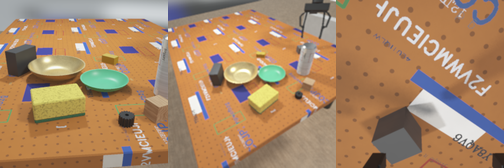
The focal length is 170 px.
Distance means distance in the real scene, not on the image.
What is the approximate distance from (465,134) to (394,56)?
4.87 inches

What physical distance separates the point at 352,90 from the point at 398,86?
0.046m

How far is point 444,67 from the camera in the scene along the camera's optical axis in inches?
6.50

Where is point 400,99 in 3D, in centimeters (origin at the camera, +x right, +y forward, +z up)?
(-2.1, 18.0, -1.6)

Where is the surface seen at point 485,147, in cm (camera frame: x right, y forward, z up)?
(8.2, 21.2, -8.0)

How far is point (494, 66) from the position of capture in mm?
166

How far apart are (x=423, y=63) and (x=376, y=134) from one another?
0.268 ft

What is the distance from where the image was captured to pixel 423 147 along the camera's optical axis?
0.689 feet

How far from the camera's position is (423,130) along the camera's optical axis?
0.651 feet

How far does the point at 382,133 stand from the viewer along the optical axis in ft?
0.530

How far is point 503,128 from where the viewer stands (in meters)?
0.200

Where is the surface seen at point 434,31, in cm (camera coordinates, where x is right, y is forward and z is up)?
(1.3, 15.0, 4.6)

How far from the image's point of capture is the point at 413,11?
14.3 cm

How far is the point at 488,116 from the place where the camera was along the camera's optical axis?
192 millimetres

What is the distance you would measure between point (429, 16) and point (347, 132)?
0.153m

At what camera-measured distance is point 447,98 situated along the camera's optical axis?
180 millimetres
